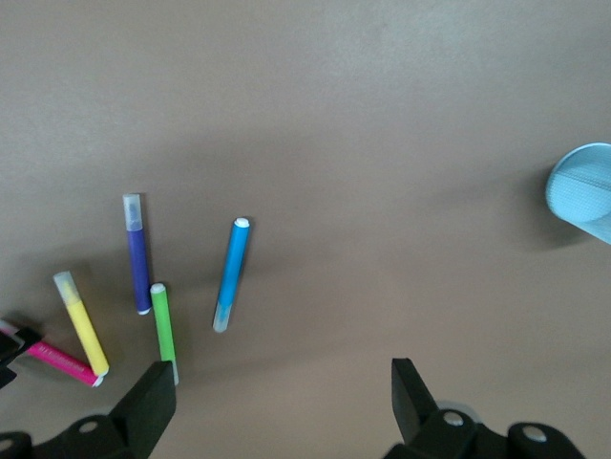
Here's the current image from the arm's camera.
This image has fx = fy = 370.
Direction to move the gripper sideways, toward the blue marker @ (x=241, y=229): left.
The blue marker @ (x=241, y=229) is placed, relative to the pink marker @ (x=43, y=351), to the right in this shot.
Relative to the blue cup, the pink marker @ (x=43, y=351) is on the left in the image.
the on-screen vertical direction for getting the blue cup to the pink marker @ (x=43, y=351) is down
